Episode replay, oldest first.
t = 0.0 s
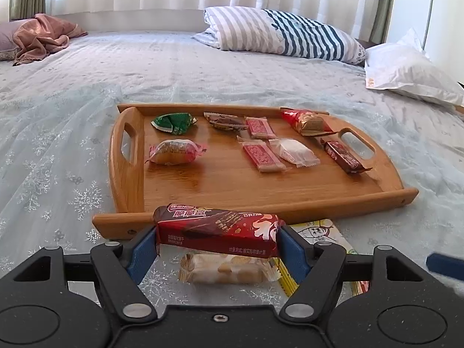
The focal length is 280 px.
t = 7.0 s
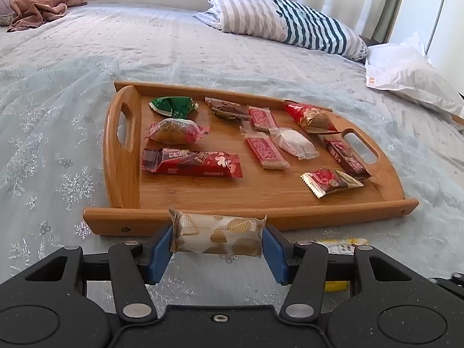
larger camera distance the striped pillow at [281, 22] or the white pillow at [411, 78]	the striped pillow
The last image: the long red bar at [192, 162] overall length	97 mm
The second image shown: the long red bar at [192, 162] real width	25 mm
